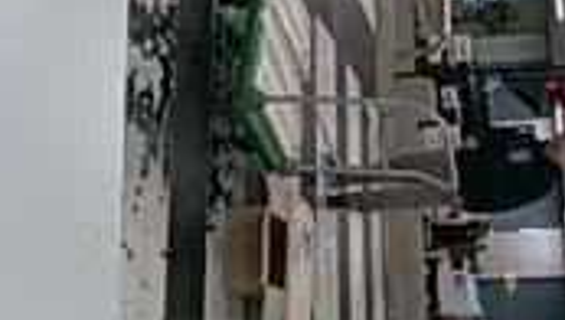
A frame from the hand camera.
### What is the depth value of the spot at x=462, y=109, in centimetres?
1013.3

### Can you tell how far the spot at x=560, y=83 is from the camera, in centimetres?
674.9

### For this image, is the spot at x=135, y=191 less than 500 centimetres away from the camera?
yep

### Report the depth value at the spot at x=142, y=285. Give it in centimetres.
225.0

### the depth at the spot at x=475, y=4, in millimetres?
11386

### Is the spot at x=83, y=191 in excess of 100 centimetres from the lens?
nope

